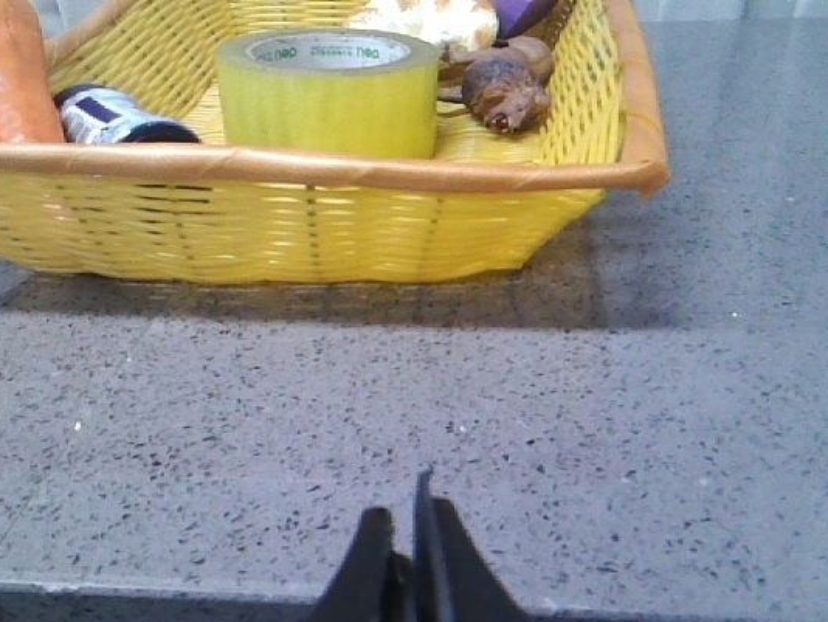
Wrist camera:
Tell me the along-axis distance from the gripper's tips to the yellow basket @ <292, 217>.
~15.3 cm
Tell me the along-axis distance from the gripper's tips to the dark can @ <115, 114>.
~22.5 cm
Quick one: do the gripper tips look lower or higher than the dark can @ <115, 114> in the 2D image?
lower
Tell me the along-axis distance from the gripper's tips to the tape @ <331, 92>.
~26.3 cm
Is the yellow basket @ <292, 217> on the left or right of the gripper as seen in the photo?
left
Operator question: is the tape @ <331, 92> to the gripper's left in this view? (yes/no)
yes
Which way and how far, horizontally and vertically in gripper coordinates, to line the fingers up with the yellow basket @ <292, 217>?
left by 3.8 cm and up by 2.5 cm
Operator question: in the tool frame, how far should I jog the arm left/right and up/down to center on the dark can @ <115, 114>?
left by 11.7 cm and up by 5.3 cm
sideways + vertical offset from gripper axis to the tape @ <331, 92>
left by 3.4 cm and up by 6.0 cm
